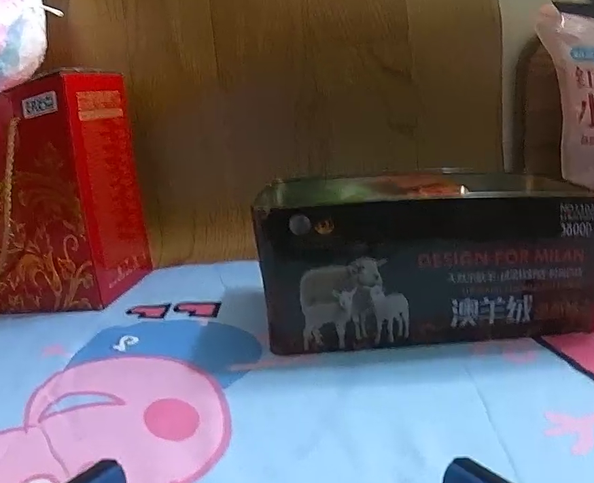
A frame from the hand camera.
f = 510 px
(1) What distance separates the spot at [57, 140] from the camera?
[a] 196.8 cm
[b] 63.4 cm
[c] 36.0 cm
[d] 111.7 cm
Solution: c
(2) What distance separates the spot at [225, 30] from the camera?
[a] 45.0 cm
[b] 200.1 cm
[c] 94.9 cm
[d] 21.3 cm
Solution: a
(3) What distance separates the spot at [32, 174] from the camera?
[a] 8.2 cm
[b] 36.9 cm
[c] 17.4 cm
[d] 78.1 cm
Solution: b
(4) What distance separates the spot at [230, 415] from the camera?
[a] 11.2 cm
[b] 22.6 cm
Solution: b
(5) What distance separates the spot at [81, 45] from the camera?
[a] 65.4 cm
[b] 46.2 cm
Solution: b
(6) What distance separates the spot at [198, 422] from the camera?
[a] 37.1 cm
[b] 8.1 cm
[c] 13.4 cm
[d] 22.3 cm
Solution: d
